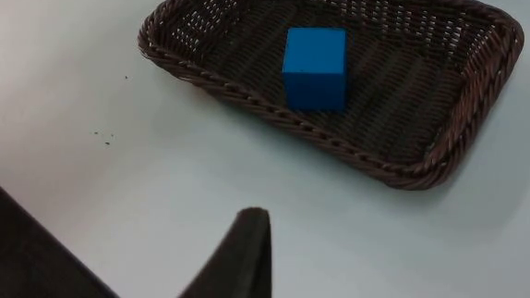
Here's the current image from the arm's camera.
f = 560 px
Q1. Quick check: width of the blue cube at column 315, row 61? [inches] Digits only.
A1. 2.0

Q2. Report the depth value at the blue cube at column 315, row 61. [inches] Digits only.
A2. 17.8

